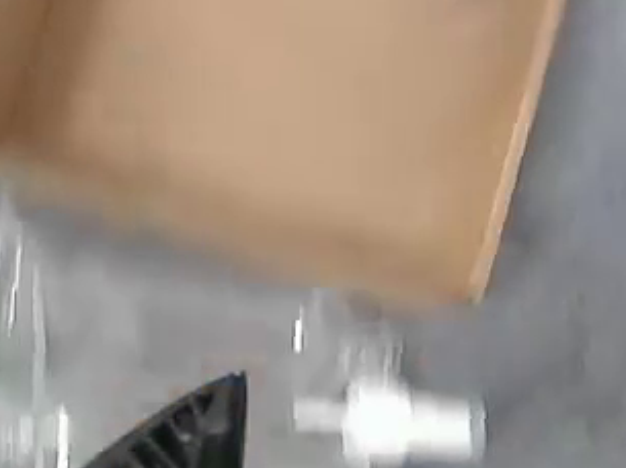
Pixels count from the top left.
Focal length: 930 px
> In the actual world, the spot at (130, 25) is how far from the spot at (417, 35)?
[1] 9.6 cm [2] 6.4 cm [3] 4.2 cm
1
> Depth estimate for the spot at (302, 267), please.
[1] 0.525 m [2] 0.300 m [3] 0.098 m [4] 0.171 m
2
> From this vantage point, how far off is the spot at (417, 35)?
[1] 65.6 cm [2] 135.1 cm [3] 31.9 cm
3
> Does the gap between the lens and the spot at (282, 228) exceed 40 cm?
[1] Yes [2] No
2
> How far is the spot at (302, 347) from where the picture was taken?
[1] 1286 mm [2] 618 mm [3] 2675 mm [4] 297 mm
4
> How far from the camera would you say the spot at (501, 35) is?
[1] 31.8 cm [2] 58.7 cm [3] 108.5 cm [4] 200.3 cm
1
